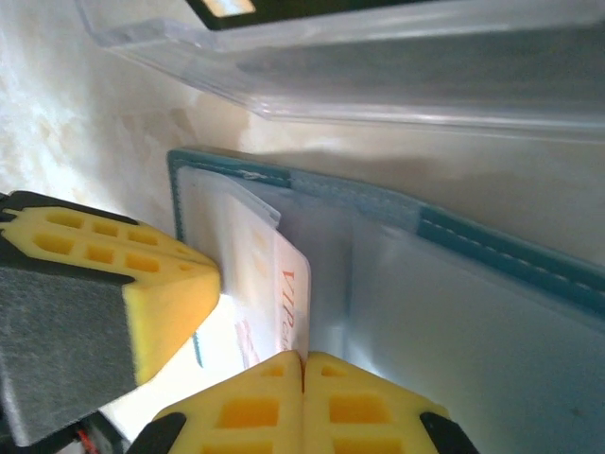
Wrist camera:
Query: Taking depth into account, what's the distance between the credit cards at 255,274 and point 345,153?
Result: 4.5 cm
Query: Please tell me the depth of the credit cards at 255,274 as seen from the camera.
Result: 11.2 cm
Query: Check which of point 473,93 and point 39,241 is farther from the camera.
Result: Point 39,241
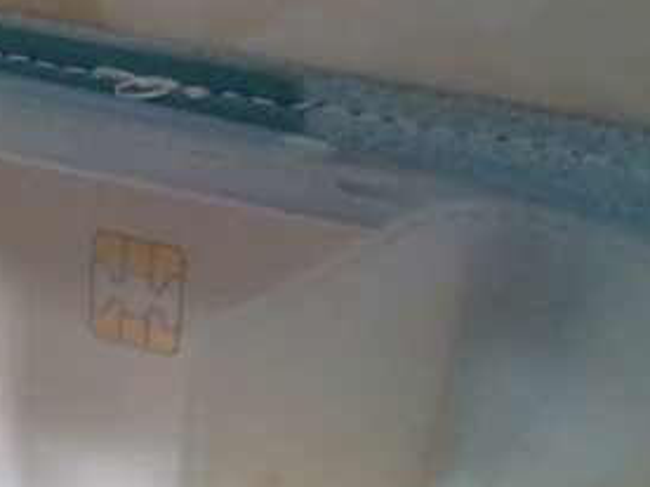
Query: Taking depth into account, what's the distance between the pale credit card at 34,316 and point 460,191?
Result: 4.2 cm
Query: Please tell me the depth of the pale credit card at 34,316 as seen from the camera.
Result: 8.8 cm
